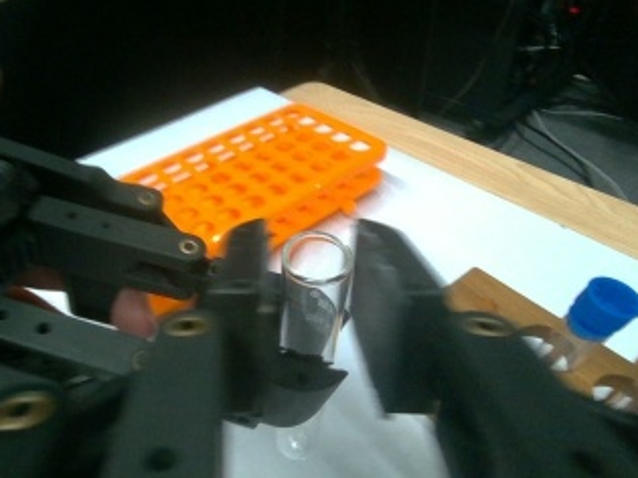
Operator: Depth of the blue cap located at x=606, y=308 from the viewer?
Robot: 14.1 centimetres.
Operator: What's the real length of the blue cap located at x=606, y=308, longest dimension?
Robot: 2.2 centimetres.
